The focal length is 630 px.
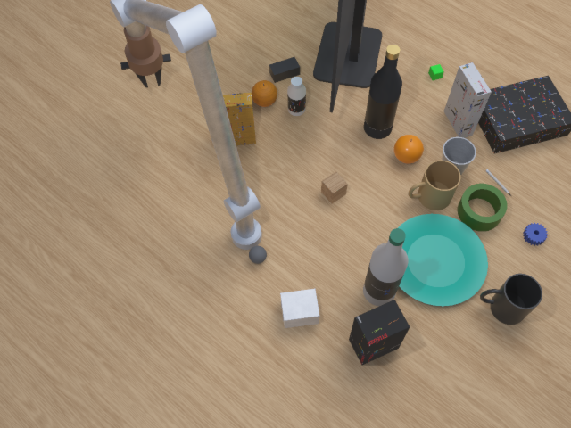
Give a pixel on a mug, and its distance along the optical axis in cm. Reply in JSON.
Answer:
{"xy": [440, 179], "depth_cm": 159.6}

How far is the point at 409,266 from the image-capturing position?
1503 millimetres

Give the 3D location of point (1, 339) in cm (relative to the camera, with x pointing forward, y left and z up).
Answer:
(143.8, 64.5, -28.5)

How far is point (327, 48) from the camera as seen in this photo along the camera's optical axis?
180.7cm

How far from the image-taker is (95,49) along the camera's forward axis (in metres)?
1.831

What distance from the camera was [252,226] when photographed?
1479 millimetres

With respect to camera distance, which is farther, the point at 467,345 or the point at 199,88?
the point at 467,345

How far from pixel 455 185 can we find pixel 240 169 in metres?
0.565

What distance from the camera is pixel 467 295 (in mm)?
1454

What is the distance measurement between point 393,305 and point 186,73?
0.912m

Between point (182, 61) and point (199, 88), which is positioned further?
point (182, 61)

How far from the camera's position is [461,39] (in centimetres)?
182.9

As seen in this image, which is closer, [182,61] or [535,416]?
[535,416]

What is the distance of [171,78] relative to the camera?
1.779 metres

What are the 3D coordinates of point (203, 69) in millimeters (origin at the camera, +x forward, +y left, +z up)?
(1065, 137, 242)

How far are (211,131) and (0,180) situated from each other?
743mm

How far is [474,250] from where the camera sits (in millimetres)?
1511

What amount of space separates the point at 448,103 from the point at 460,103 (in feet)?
0.231
